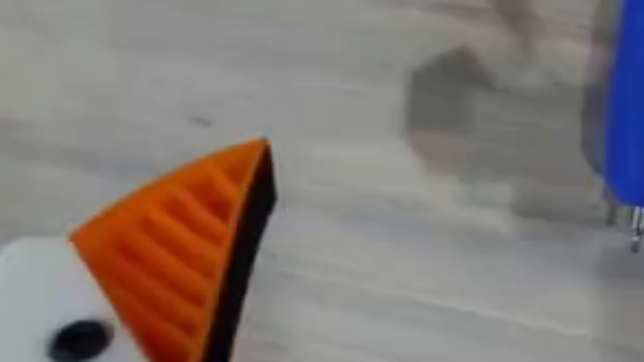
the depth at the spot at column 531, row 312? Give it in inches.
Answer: 15.8 in
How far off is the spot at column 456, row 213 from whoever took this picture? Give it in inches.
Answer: 15.6 in
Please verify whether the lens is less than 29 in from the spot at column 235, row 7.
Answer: yep
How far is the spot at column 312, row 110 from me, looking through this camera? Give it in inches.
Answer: 15.8 in
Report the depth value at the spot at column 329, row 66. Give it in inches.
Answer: 15.5 in
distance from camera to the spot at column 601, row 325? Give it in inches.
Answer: 15.5 in
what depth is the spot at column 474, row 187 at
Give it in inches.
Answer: 15.4 in
